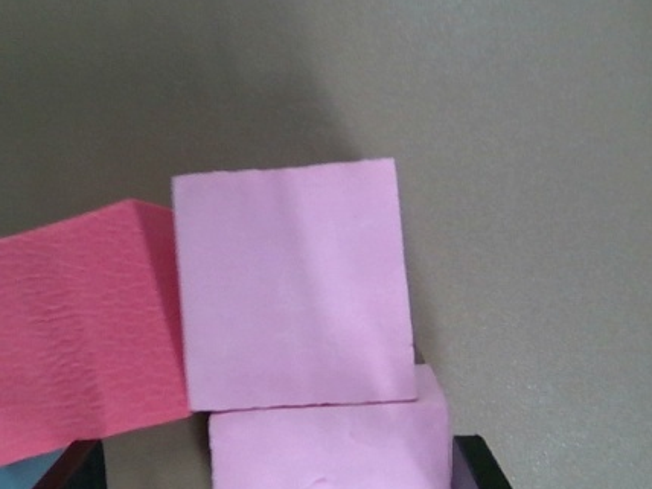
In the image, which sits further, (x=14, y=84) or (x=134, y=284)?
(x=14, y=84)

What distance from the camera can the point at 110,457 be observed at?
21.5 cm

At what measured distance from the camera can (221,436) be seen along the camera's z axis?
0.494 feet

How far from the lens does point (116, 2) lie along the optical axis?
220 millimetres

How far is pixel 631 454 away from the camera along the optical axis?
204 mm

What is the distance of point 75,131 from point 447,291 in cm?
15.0

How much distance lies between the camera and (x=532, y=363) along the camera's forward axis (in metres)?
0.206

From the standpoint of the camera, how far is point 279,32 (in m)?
0.216

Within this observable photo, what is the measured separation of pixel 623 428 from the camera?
20.4 centimetres

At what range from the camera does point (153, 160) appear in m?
0.218

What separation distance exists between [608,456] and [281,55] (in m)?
0.183

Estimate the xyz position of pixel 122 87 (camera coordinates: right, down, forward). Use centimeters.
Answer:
(-7.7, -5.9, 21.9)

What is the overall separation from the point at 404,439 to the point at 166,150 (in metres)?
0.134

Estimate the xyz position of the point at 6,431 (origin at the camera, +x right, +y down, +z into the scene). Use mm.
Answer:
(-85, 50, 156)

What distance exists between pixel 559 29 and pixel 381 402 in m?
0.148

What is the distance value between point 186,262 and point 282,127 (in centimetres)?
8.1

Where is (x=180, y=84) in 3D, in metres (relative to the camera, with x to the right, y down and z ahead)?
(-0.054, -0.060, 0.218)

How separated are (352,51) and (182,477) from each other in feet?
0.547

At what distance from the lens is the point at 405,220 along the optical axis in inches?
8.29

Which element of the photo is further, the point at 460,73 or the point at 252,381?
the point at 460,73

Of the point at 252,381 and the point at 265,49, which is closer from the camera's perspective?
the point at 252,381
